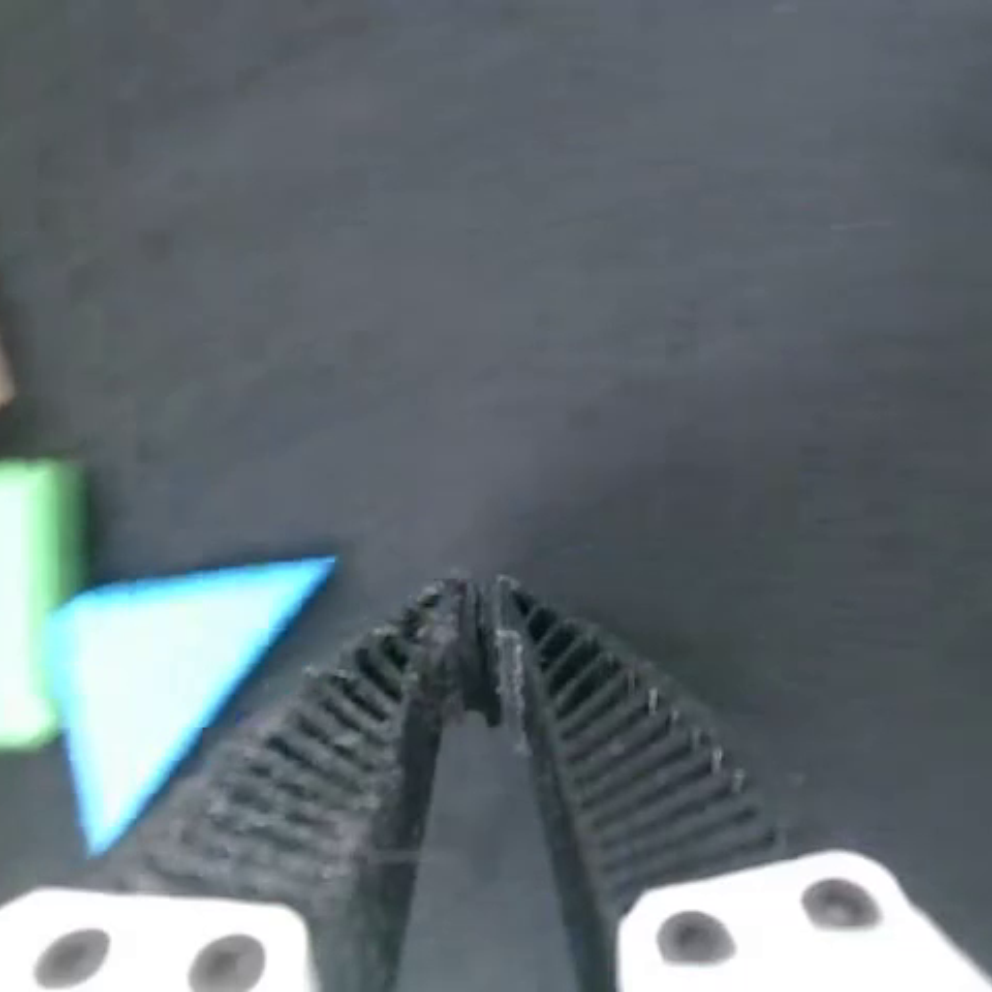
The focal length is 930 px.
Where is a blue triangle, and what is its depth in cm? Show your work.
Pixel: (149, 656)
Edges: (75, 598), (218, 710)
Size in pixels = sqrt((218 - 75)^2 + (710 - 598)^2) = 182 px
Real size: about 2.4 cm
Depth = focal length * real size / size in pixels = 930 * 2.4 / 182 = 12.3 cm
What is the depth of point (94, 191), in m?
0.13
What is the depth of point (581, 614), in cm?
13.6
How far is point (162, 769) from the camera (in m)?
0.13
